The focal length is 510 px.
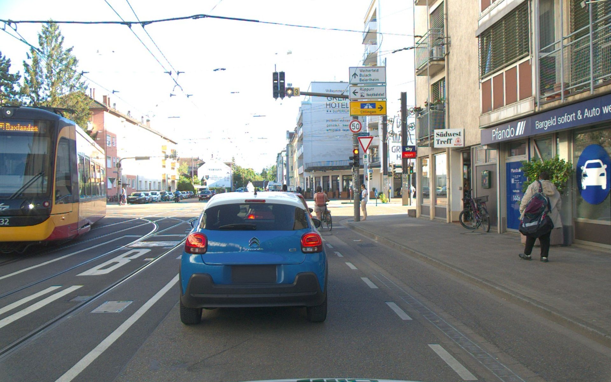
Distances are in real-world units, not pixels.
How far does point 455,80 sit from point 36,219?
13.9 metres

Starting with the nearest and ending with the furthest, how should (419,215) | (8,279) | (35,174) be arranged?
(8,279) < (35,174) < (419,215)

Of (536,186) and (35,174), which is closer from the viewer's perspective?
(536,186)

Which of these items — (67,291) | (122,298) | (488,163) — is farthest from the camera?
(488,163)

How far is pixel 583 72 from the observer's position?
11.1 metres

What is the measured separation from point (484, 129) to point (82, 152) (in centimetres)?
1198

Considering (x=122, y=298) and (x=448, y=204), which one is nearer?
(x=122, y=298)

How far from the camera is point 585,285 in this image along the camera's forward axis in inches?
283

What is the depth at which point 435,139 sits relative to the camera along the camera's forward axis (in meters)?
17.9

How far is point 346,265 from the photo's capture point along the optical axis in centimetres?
1062

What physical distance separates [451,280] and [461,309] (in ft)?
6.37

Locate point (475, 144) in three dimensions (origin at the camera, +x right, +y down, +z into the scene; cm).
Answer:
(540, -137, 1677)

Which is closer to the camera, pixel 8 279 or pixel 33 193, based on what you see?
pixel 8 279

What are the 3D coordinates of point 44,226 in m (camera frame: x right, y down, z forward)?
(-6.21, 0.87, 12.00)

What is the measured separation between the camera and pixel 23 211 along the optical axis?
465 inches

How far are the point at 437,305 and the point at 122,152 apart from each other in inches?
3031

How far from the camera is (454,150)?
18935mm

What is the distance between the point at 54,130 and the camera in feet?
41.4

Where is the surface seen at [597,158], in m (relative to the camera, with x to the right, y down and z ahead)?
(5.99, -0.59, 10.72)

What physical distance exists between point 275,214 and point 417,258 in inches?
256

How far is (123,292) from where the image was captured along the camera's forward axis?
25.7ft

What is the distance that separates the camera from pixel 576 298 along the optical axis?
6552mm

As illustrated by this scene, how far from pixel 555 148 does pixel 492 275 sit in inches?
207
